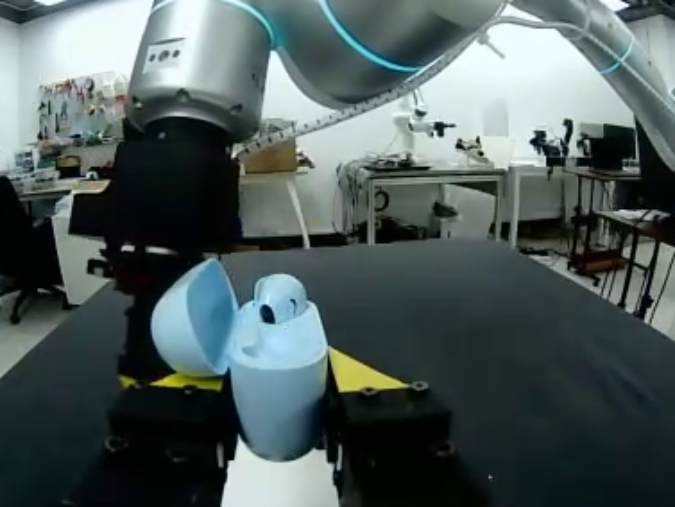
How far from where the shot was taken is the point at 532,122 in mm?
3053

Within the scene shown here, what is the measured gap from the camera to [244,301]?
18.56 inches

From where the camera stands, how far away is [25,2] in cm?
207.0

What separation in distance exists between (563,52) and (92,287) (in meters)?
4.509

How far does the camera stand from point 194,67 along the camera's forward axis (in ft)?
0.614

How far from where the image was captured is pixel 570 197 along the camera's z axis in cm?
326.1

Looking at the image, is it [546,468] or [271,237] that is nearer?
[546,468]

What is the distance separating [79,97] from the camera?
2.603m

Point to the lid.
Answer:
[192,319]

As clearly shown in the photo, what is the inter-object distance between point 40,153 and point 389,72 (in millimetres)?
3764

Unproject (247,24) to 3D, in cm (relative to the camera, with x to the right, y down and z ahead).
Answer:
(-5.4, -14.7, 20.5)

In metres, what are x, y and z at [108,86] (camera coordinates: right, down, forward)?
(-1.973, -1.425, 2.608)

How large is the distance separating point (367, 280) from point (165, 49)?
41.6cm

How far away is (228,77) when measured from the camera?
0.651 feet

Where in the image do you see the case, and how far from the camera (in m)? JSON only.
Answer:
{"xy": [278, 384], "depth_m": 0.087}

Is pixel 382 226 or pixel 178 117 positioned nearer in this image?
pixel 178 117

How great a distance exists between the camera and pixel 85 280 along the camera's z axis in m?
1.918

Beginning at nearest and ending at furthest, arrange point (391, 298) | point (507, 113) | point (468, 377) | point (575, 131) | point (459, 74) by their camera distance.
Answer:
point (468, 377)
point (391, 298)
point (507, 113)
point (459, 74)
point (575, 131)

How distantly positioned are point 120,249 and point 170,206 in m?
0.038
